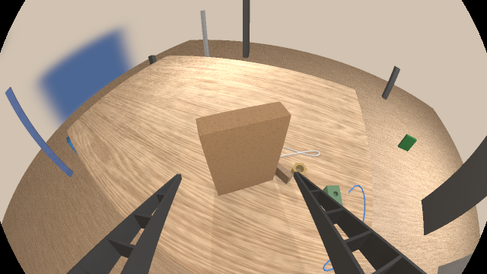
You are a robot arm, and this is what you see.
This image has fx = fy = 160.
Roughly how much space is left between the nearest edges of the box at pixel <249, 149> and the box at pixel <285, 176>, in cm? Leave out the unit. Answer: 1
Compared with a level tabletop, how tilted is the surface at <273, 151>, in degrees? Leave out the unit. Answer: 90
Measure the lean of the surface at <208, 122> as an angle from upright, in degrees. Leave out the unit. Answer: 90
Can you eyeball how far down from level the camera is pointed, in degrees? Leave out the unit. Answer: 47
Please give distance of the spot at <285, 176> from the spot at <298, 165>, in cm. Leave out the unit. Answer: 7
